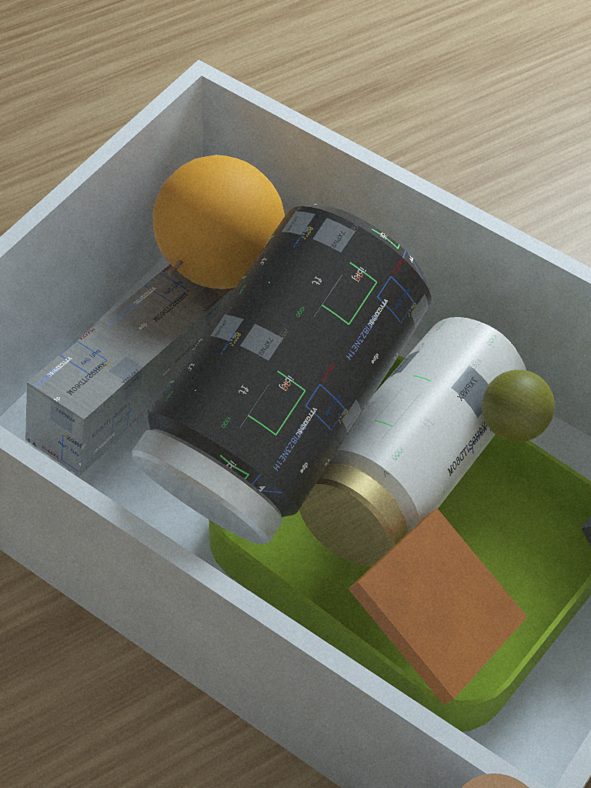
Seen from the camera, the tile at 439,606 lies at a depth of 65.3cm.
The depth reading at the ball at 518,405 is 68.7cm.
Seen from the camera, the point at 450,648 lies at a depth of 64.5cm.
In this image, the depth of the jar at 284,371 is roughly 63.2cm.
